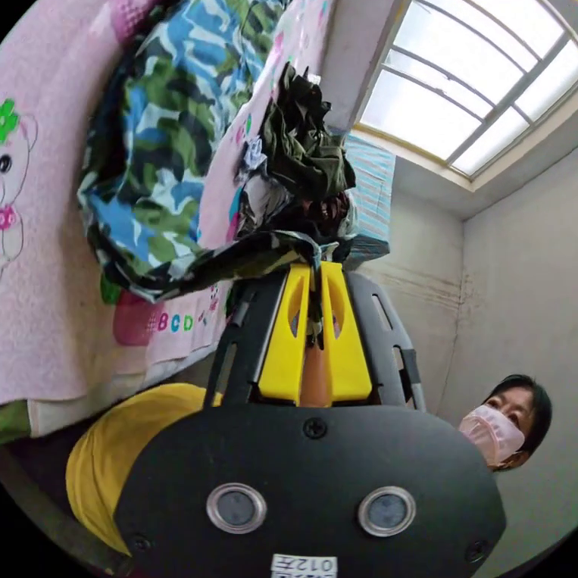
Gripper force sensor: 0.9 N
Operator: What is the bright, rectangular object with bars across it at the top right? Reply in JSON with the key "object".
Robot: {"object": "window"}
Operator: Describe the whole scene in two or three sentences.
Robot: A black gripper with yellow fingers is holding the edge of a camouflage fabric item over a pink cloth printed with cartoons and letters. Dark crumpled fabric lies nearby, and a person wearing a face mask is at the right. Behind them are plain pale walls and a bright window with bars.
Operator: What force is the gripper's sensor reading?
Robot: 0.9 N
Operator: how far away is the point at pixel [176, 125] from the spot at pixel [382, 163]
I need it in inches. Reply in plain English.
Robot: Straight-line distance, the spot at pixel [382, 163] to the point at pixel [176, 125]: 88.4 inches.
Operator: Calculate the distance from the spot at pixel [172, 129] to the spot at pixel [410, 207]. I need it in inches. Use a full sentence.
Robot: Measured point to point, the spot at pixel [172, 129] and the spot at pixel [410, 207] are 122.0 inches apart.
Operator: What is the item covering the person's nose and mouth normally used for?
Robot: It is normally used to help keep germs or dust from being breathed in or spread.
